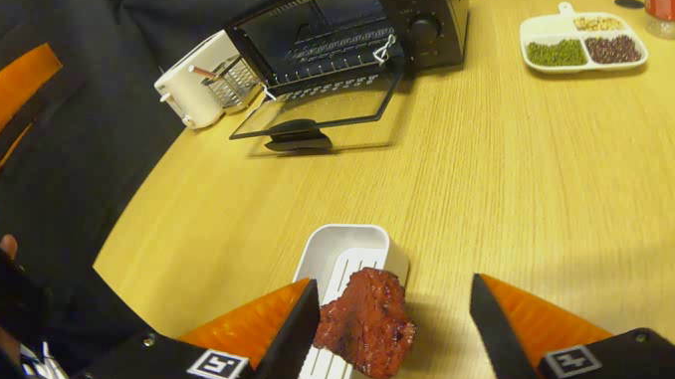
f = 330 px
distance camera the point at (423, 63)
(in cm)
34.2 centimeters

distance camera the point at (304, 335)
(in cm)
11.7 centimeters

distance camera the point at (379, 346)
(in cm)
12.9 centimeters

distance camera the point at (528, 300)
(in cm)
10.2 centimeters

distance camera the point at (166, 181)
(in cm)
56.9 centimeters

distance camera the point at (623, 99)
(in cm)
18.7 centimeters

